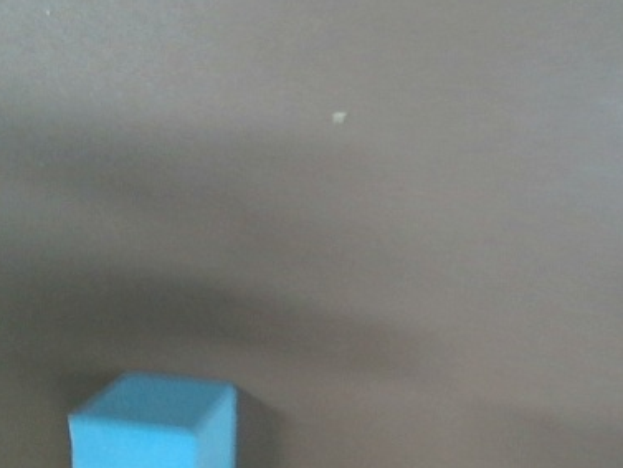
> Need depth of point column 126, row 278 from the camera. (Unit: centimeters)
Relative to the camera, point column 126, row 278 sits at a depth of 34.5 cm.
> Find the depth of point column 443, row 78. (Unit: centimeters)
The distance from the camera to point column 443, row 78 is 30.2 cm.
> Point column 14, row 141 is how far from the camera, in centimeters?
From the lens, point column 14, row 141 is about 34.5 cm away.
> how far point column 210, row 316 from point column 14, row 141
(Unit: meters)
The actual distance between point column 210, row 316 and point column 14, row 141 is close to 0.132 m.
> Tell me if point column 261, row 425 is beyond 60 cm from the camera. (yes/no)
no
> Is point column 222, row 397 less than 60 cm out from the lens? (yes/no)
yes
